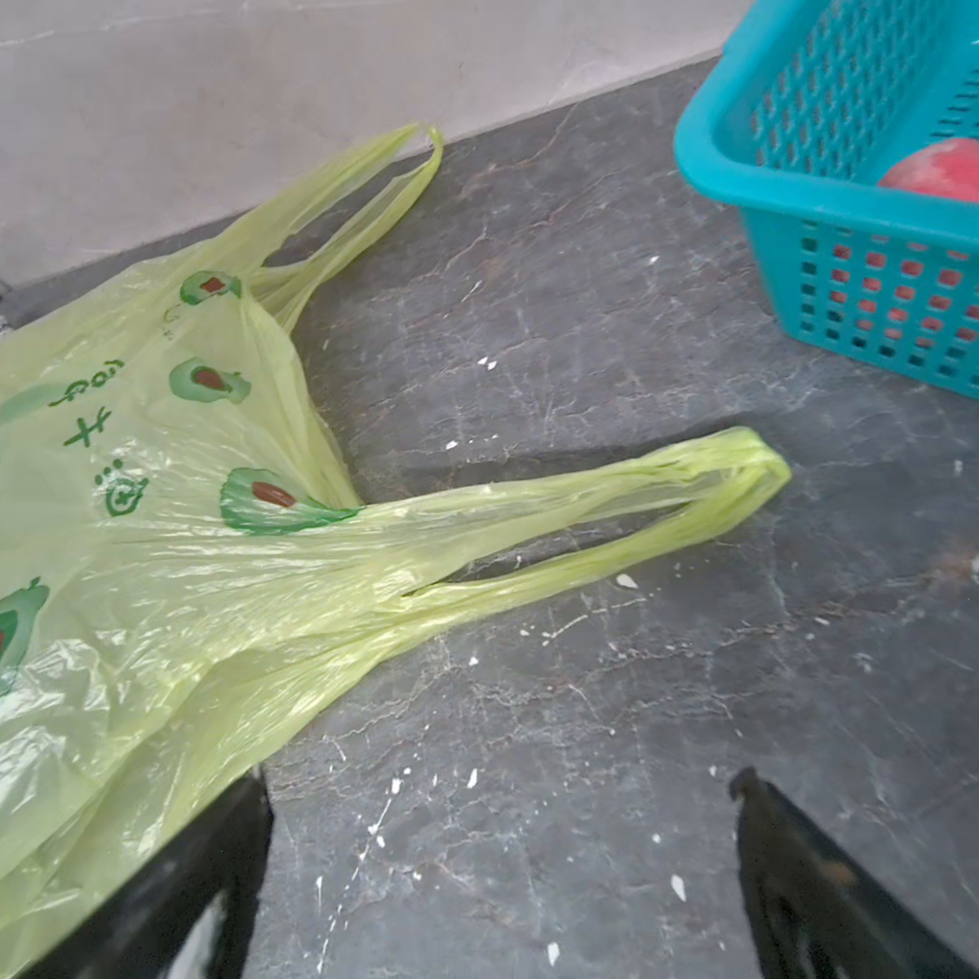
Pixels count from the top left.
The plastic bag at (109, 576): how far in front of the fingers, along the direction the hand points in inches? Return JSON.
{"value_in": 4.1}
